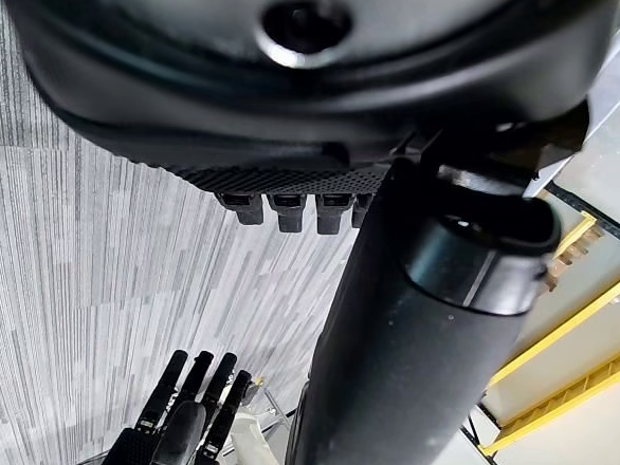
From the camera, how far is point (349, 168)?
Around 0.062 meters.

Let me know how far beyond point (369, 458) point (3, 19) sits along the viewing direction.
0.377 meters behind.

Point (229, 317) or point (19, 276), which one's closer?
That would be point (19, 276).

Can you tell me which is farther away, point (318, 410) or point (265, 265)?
The farther one is point (265, 265).

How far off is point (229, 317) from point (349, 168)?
About 1.302 meters, straight-line.

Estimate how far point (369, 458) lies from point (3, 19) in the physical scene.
roughly 0.653 meters

